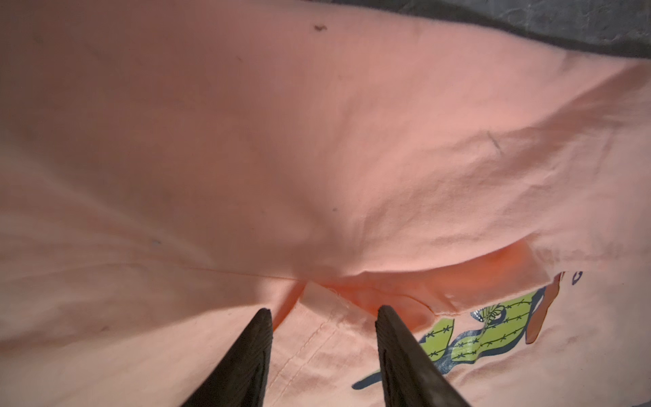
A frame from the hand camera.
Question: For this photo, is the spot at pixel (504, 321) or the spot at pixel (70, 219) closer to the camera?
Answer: The spot at pixel (70, 219).

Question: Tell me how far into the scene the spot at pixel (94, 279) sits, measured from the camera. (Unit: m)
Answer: Around 0.09 m.

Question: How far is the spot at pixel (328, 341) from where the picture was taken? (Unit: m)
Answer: Around 0.11 m.

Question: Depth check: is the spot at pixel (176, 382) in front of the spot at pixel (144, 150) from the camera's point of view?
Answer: No.

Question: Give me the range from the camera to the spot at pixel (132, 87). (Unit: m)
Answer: Around 0.08 m.

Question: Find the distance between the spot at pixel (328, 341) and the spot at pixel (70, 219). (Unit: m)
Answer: Around 0.11 m.

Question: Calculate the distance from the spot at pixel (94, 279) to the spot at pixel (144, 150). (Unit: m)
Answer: Around 0.05 m.

